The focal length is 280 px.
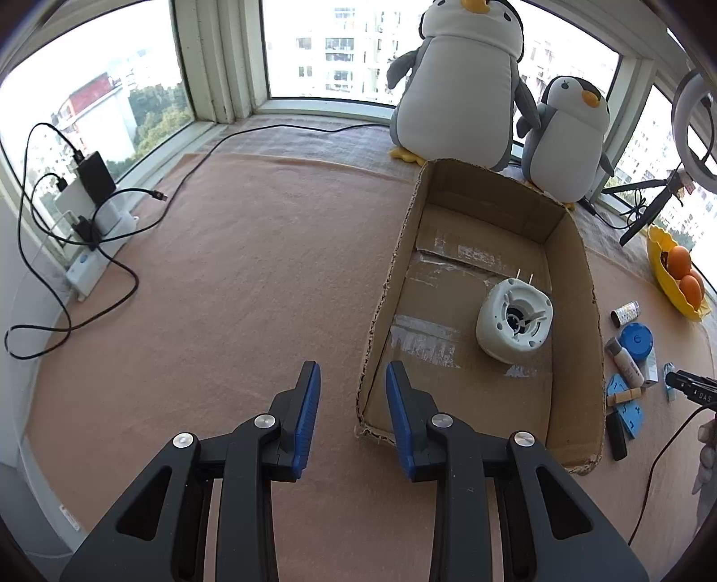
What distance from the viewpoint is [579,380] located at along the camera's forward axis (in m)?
0.152

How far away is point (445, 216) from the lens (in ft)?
0.908

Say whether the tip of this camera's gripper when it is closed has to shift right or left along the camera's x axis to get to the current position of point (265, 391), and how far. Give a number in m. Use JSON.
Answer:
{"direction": "left", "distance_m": 0.063}

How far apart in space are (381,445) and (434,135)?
0.351 m

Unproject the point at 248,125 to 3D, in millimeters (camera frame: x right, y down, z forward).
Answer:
(-198, -326, 418)

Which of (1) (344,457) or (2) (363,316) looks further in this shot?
(2) (363,316)

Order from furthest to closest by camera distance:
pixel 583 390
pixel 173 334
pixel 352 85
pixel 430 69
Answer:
pixel 352 85 → pixel 430 69 → pixel 173 334 → pixel 583 390

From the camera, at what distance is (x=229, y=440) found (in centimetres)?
6.7

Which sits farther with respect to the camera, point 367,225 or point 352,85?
point 352,85

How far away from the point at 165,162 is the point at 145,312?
0.298 meters

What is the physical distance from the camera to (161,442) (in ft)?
0.506

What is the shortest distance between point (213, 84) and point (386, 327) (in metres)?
0.531

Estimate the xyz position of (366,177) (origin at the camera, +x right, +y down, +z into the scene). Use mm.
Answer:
(16, -151, 320)

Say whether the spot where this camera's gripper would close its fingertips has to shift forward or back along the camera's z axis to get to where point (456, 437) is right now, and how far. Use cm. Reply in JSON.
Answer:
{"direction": "back", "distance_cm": 6.2}

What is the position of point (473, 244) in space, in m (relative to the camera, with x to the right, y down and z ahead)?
(0.122, -0.055, 0.258)

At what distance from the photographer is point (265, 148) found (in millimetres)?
363

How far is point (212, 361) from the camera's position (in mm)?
194

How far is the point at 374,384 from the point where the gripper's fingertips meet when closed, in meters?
0.061

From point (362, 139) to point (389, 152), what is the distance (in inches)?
2.52

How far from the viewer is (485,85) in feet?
0.761

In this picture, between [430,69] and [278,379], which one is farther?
[430,69]

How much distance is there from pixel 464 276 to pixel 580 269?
0.117 m

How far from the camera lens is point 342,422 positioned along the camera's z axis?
0.576 ft

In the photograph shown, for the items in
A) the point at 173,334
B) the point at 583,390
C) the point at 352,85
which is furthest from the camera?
the point at 352,85

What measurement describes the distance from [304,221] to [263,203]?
0.062 meters

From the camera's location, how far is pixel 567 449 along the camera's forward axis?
5.16 inches

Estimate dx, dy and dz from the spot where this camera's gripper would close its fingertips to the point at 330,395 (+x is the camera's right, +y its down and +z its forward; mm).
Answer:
(-16, 34, 55)
